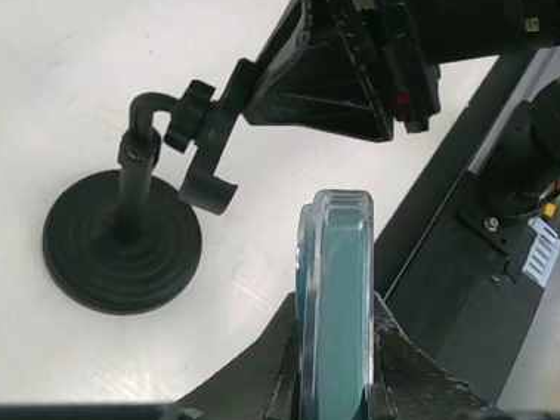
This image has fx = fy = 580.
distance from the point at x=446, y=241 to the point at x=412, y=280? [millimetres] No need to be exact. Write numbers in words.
fifty-seven millimetres

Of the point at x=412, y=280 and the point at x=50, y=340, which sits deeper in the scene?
the point at x=412, y=280

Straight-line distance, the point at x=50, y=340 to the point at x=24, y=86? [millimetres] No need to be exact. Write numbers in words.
two hundred two millimetres

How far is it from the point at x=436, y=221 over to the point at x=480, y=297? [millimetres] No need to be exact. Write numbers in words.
eighty-three millimetres

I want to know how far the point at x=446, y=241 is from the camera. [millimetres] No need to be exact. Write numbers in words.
five hundred thirty-three millimetres

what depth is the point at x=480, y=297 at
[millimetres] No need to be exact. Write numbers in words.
five hundred seventeen millimetres

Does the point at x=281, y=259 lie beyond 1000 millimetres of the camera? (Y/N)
N

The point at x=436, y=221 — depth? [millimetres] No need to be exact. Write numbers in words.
five hundred forty millimetres

